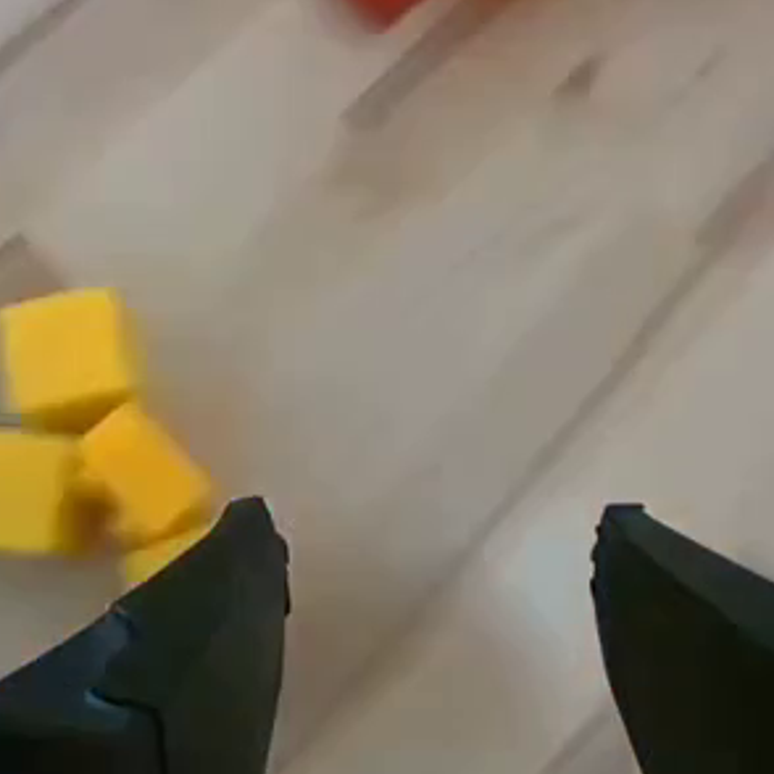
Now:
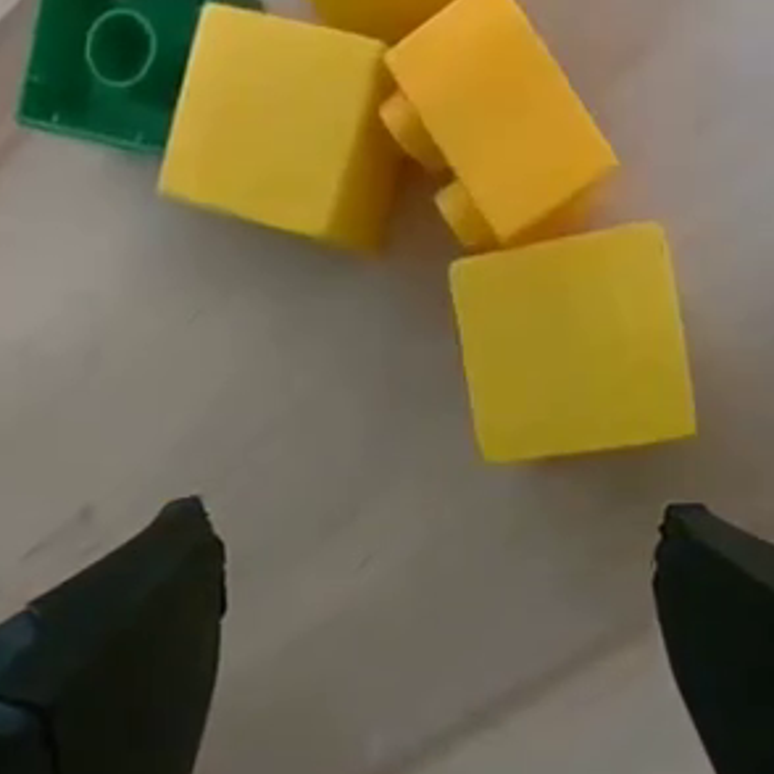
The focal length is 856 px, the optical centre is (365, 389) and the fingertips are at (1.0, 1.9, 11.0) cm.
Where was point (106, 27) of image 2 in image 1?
out of view
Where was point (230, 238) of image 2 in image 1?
out of view
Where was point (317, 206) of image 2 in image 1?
[38, 538]
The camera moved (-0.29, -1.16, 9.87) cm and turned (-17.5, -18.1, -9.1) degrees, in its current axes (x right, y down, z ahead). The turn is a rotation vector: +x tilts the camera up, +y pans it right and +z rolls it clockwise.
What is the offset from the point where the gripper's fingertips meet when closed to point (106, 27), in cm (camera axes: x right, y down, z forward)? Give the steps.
Same point in image 1: out of view, so can't triangulate
Estimated depth ≈ 14.2 cm
Right of the camera = (x - centre x) × depth / focal length = (106 - 365) × 14.2 / 856 = -4.3 cm
Down from the camera = (y - centre y) × depth / focal length = (27 - 389) × 14.2 / 856 = -6.0 cm
From the fingertips = (right, down, depth) - fingertips = (-4.3, -6.0, 14.2) - (1.0, 1.9, 11.0) = (-5.3, -7.9, 3.2) cm
Between the fingers? no
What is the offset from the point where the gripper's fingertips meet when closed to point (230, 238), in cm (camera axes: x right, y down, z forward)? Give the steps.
Same point in image 1: out of view, so can't triangulate
Estimated depth ≈ 16.1 cm
Right of the camera = (x - centre x) × depth / focal length = (230 - 365) × 16.1 / 856 = -2.5 cm
Down from the camera = (y - centre y) × depth / focal length = (238 - 389) × 16.1 / 856 = -2.8 cm
From the fingertips = (right, down, depth) - fingertips = (-2.5, -2.8, 16.1) - (1.0, 1.9, 11.0) = (-3.5, -4.7, 5.1) cm
Between the fingers? no
